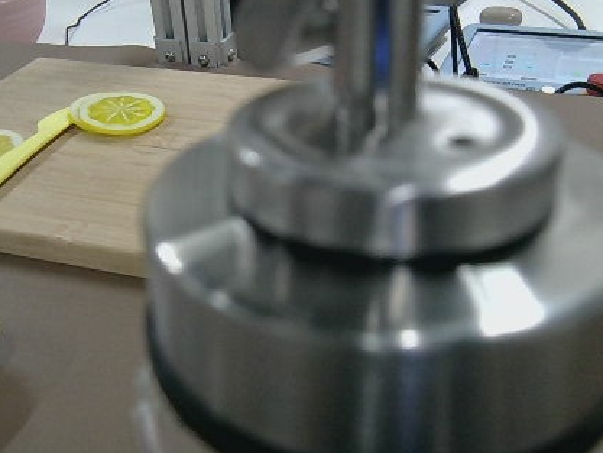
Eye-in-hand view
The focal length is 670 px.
[INFO] farther from camera (pixel 368,71 vs pixel 130,87): pixel 130,87
[INFO] depth at pixel 360,183 (m): 0.206
[INFO] distance from camera to pixel 551,161 (m): 0.270
[INFO] pixel 48,336 depth estimate (m): 0.319
[INFO] less depth (pixel 204,197 vs pixel 457,387): pixel 457,387
